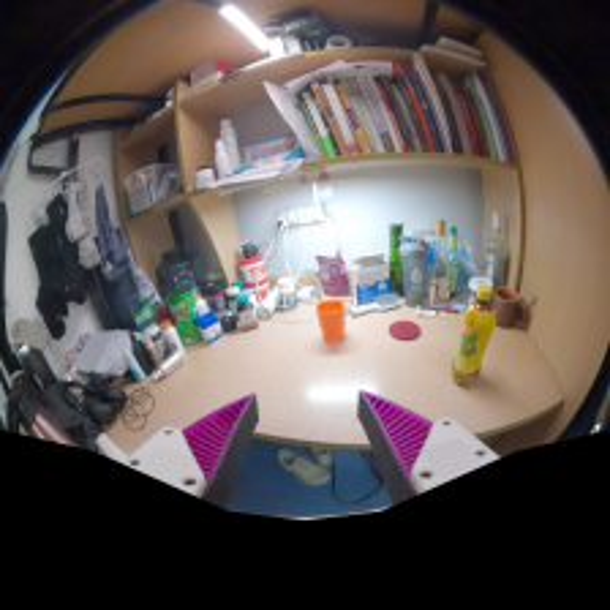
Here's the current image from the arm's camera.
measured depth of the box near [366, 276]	29.9 in
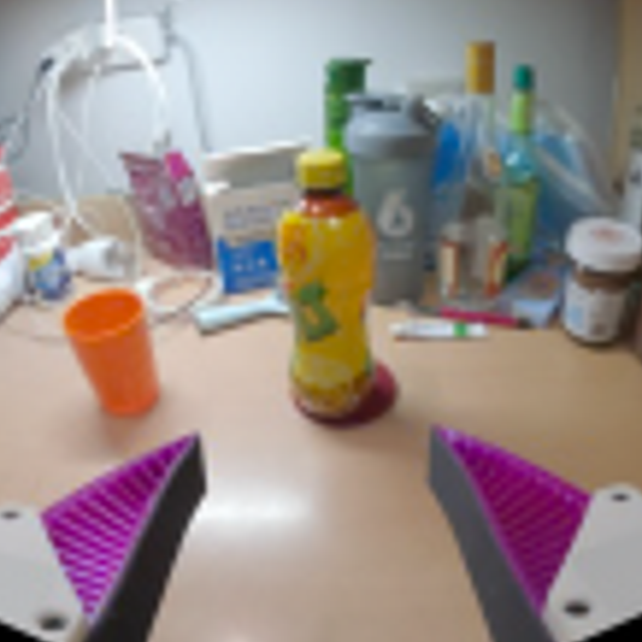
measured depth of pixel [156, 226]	25.3 in
